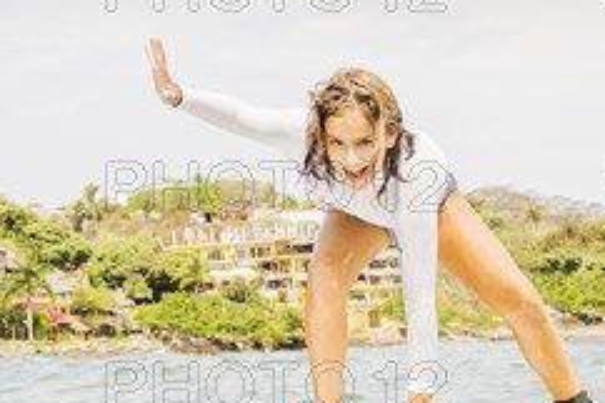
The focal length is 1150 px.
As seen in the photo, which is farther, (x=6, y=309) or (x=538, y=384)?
(x=6, y=309)

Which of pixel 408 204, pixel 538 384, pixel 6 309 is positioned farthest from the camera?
pixel 6 309

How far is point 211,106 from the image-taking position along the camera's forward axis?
5.51 m

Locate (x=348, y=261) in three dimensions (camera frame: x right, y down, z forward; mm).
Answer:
(238, 309, 5890)

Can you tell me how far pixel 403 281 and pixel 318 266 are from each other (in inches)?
20.0

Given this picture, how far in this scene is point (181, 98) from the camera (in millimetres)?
5475

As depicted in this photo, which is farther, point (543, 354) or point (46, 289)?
point (46, 289)

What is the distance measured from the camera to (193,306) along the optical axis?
69.4 meters

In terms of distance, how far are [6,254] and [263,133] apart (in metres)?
66.4

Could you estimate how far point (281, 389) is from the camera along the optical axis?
44.3 feet

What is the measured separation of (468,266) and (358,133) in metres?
0.99

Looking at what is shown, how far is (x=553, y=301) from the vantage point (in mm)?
78614

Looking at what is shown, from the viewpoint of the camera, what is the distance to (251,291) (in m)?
73.7

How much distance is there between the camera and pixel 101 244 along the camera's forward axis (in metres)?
73.0

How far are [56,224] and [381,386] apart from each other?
60.3 meters

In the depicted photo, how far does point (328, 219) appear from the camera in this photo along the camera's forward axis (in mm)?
5892

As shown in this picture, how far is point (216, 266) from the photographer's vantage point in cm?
7656

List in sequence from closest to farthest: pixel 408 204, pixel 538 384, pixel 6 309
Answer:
pixel 408 204 → pixel 538 384 → pixel 6 309

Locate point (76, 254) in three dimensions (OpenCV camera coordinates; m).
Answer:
(-13.58, 3.19, 69.92)

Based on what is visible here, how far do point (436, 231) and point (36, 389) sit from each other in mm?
9816

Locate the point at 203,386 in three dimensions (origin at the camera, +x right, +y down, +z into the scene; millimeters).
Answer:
(-1260, 2371, 14728)

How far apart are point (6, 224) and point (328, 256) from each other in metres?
71.1

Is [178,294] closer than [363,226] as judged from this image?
No
